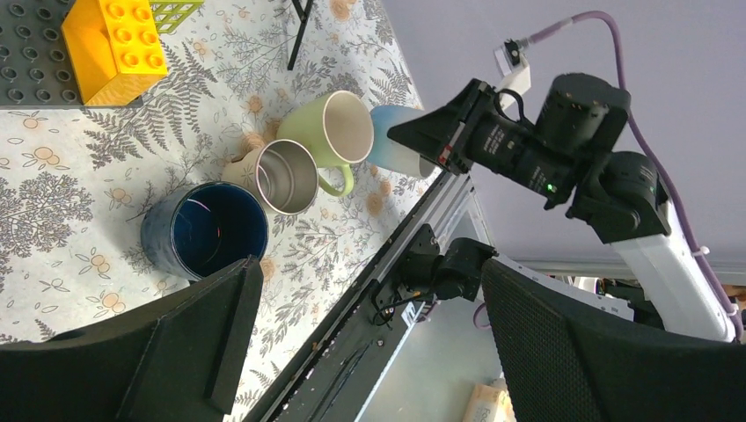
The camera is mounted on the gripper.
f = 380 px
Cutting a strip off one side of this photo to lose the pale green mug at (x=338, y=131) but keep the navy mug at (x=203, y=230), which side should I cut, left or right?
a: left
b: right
b
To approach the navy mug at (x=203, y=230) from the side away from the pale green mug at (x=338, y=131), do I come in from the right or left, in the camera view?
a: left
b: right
a
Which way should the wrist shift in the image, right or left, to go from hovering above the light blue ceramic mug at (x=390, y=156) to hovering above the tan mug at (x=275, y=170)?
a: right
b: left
b
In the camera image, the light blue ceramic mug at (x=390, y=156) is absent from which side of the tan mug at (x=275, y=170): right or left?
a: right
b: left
b
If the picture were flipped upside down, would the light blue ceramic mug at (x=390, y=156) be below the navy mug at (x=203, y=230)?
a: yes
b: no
a
